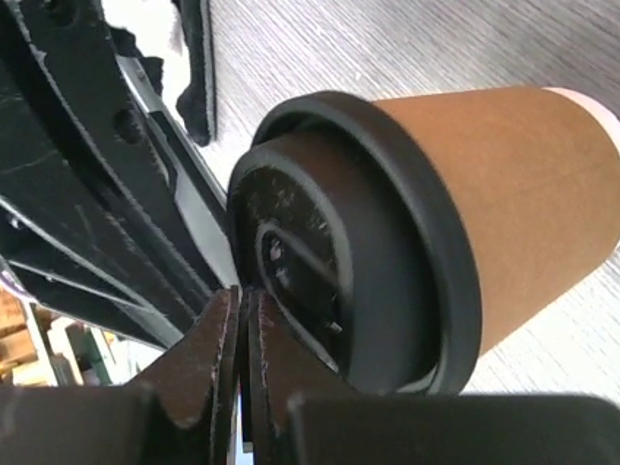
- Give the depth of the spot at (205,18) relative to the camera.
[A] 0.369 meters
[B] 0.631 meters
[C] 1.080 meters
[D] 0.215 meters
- [A]
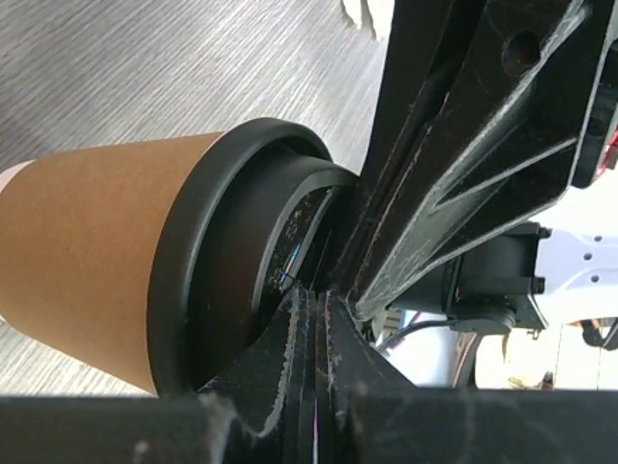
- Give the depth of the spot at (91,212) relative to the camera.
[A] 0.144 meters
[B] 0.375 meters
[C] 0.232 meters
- [A]
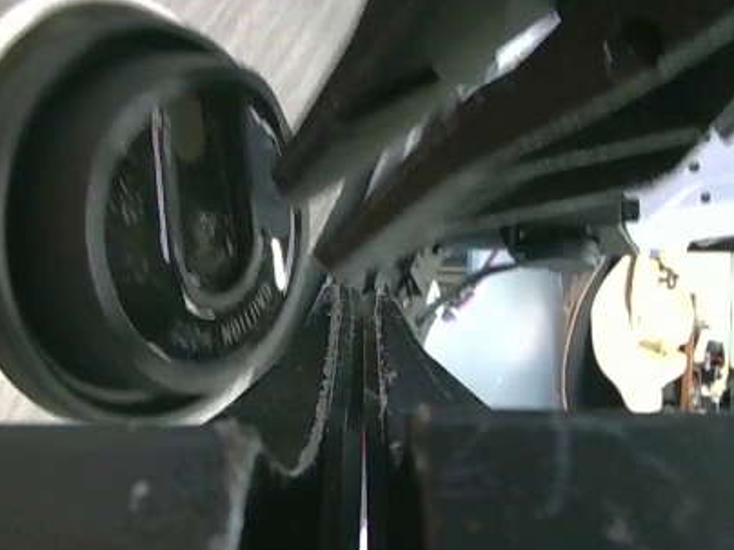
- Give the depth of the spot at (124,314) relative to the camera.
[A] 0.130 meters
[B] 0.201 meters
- [A]
